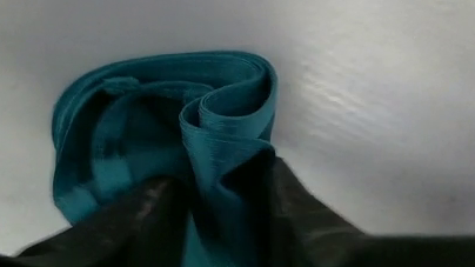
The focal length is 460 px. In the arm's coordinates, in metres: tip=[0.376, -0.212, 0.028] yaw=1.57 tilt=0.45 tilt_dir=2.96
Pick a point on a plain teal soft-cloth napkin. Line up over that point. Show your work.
Plain teal soft-cloth napkin: at (187, 117)
Where the gripper would land: (226, 166)
Error right in the image ≈ -0.011 m
Error up in the image ≈ 0.022 m
Image right, in the arm's axes = (cos(yaw), sin(yaw)) = (cos(1.57), sin(1.57)) = (0.001, 1.000)
Image up, in the arm's axes = (-sin(yaw), cos(yaw)) = (-1.000, 0.001)
Move = error right * image right + error up * image up = -0.011 * (0.001, 1.000) + 0.022 * (-1.000, 0.001) = (-0.022, -0.011) m
New position = tip + move = (0.376, -0.212) + (-0.022, -0.011) = (0.354, -0.223) m
Distance to move = sqrt((-0.022)^2 + (-0.011)^2) = 0.025 m
Lined up already (within 0.02 m)? 0.025 >= 0.02, so no
